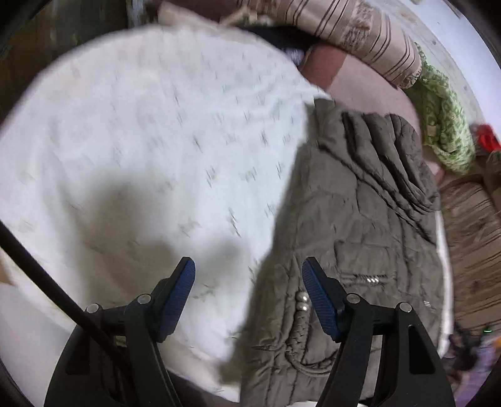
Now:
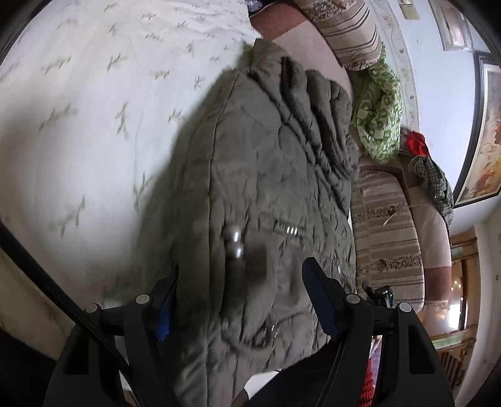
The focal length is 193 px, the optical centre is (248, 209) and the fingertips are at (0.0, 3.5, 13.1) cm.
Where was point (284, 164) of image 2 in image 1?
[363, 223]
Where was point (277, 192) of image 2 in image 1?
[355, 252]
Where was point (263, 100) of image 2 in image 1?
[337, 169]
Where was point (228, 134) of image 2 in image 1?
[306, 221]
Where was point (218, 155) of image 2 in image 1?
[298, 242]
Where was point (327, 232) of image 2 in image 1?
[412, 271]
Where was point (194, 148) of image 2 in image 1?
[284, 236]
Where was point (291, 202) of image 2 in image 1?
[370, 256]
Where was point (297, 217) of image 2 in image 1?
[377, 267]
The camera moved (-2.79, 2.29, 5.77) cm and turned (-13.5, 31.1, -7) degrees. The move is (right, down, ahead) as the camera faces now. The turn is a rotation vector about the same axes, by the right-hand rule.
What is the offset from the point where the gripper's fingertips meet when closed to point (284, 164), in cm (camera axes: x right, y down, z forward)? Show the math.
Same point in image 1: (363, 223)
Lens distortion: too large to triangulate
Depth ≈ 22.5 cm
Right of the camera ≈ 4.2 cm
Down from the camera ≈ -5.4 cm
From the fingertips = (right, down, depth) − fingertips = (4.2, -5.4, 22.5) − (0.0, 3.5, 13.1) = (4.2, -8.9, 9.4) cm
Between the fingers? no
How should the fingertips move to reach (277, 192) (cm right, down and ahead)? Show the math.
Same point in image 1: (355, 252)
Lens distortion: too large to triangulate
Depth ≈ 19.1 cm
Right of the camera = (x − centre x) × depth / focal length = (277 − 248) × 19.1 / 193 = 2.9 cm
Down from the camera = (y − centre y) × depth / focal length = (192 − 209) × 19.1 / 193 = -1.7 cm
From the fingertips = (right, down, depth) − fingertips = (2.9, -1.7, 19.1) − (0.0, 3.5, 13.1) = (2.9, -5.2, 6.0) cm
Between the fingers? no
